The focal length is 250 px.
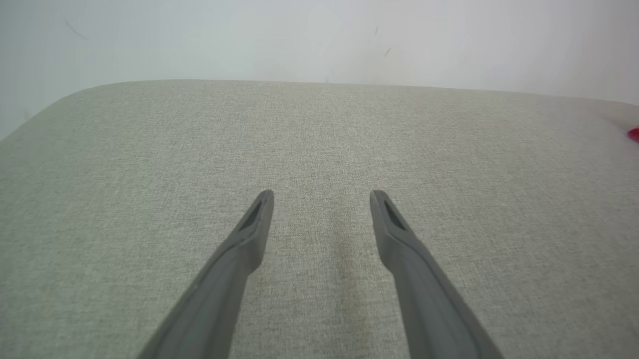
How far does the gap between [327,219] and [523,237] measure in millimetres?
130

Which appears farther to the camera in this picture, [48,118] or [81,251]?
[48,118]

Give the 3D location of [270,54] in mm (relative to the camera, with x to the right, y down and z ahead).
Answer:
(-87, -221, 451)

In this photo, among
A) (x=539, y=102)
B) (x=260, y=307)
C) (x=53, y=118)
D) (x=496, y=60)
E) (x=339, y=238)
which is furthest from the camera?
(x=496, y=60)

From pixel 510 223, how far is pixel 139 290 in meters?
0.23

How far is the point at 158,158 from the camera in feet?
0.62

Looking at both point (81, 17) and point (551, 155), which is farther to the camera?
point (81, 17)

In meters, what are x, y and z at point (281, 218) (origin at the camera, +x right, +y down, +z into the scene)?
(-0.022, 0.029, 0.154)

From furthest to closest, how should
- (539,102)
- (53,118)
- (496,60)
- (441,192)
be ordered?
(496,60) > (539,102) > (53,118) > (441,192)

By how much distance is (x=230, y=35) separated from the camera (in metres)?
0.42

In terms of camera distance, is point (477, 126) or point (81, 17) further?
point (81, 17)

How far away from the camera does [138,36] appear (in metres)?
0.41

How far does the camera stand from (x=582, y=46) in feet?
1.66

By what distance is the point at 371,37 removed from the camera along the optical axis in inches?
17.83

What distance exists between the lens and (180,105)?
253 millimetres

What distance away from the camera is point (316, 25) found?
43.0 cm

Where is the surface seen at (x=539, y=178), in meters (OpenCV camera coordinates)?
(0.187, 0.005, 0.197)

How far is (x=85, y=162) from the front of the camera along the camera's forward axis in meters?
0.18

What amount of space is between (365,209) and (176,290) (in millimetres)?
117

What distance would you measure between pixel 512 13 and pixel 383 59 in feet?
0.87

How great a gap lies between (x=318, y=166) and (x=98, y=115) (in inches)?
9.11

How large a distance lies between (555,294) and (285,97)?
273mm

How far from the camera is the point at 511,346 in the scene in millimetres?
114
